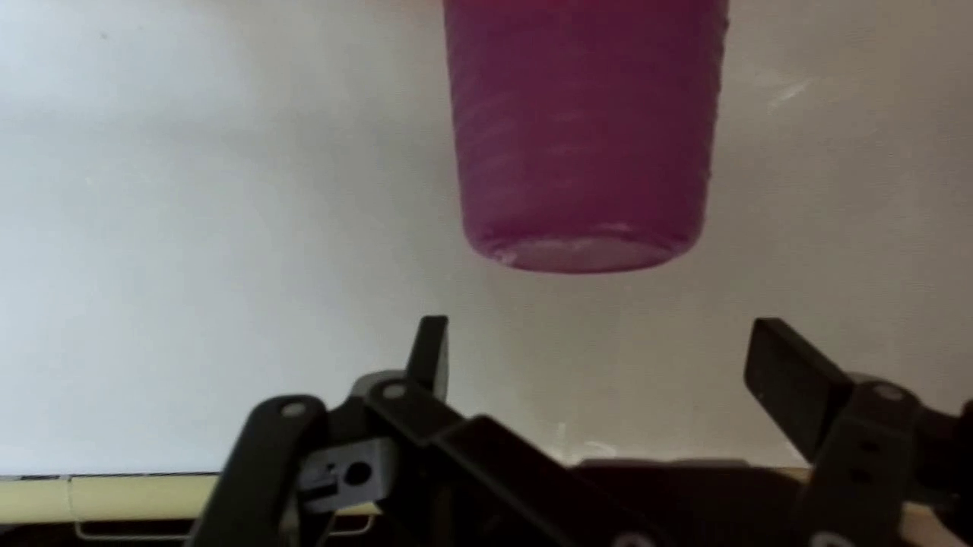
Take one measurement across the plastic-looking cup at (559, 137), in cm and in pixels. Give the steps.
True span ≈ 5.9 cm
Opposite edges: (454, 137), (713, 137)
Span in pixels = 713 - 454 = 259 px
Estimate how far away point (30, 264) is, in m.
0.195
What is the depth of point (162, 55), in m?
0.193
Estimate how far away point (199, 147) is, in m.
0.200
